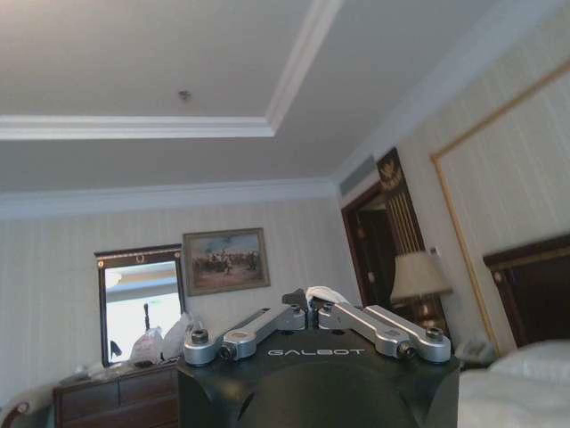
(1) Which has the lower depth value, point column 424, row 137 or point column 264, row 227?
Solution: Point column 424, row 137 is the nearer one.
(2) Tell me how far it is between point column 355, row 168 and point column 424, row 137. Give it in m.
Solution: It comes to 1.03 meters.
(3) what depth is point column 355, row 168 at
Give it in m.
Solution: It's about 3.65 meters away.
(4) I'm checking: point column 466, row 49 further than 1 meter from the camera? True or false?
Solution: true
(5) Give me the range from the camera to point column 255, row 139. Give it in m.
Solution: Its depth is about 2.92 meters.
